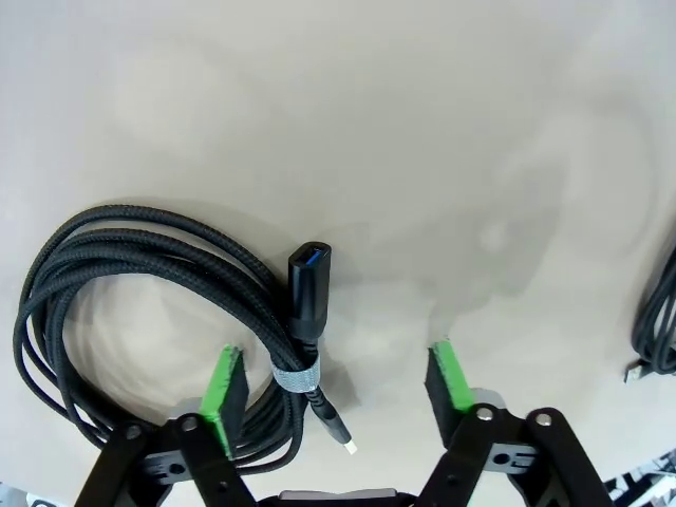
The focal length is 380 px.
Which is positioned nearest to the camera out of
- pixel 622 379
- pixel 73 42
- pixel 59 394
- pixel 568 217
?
pixel 73 42

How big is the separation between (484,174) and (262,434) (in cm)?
14.4

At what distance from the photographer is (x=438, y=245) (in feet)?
0.43

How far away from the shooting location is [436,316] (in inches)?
5.87

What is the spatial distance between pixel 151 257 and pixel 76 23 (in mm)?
80

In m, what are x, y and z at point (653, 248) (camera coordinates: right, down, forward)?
(0.157, -0.006, 0.145)

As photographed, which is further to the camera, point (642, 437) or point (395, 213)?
point (642, 437)

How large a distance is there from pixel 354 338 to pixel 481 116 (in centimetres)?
9.5

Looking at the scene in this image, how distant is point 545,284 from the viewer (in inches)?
5.78

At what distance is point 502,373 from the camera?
0.17 metres

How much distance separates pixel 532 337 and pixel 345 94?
13.7cm

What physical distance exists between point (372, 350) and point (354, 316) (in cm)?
2.1

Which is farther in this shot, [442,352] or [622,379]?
[622,379]

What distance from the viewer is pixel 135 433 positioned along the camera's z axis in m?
0.09

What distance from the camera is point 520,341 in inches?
6.42

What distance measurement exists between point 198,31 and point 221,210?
0.06 metres

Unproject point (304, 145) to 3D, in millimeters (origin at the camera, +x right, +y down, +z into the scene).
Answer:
(-10, -34, 110)

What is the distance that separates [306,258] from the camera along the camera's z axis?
0.395 ft

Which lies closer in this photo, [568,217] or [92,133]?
[92,133]

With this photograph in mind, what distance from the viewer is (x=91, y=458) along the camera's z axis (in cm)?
19.3

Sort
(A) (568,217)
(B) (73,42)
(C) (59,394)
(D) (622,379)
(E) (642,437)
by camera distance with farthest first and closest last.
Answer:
(E) (642,437) > (D) (622,379) > (C) (59,394) > (A) (568,217) > (B) (73,42)

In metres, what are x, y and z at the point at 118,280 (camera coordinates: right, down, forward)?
(-0.081, 0.007, 0.127)

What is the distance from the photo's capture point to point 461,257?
0.14 meters
